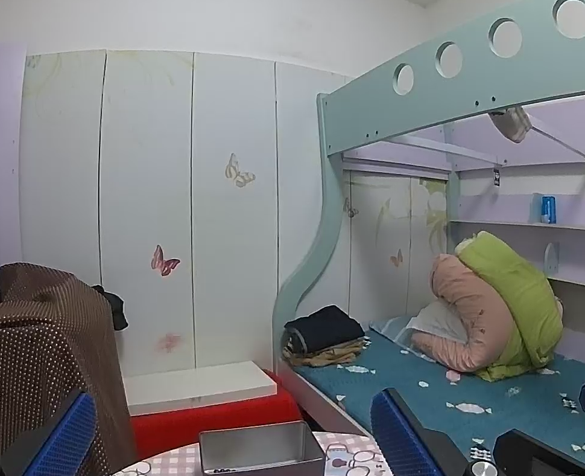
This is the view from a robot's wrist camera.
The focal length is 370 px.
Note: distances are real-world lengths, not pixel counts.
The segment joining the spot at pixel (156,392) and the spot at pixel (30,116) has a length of 4.3 feet.
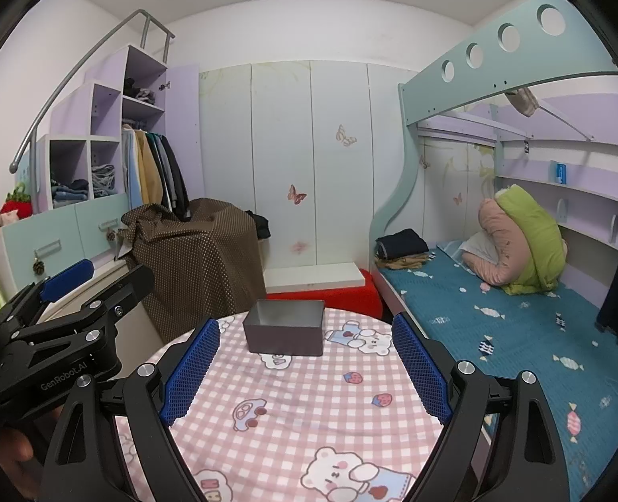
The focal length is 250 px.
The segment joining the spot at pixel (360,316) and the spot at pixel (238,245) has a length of 2.4 feet.
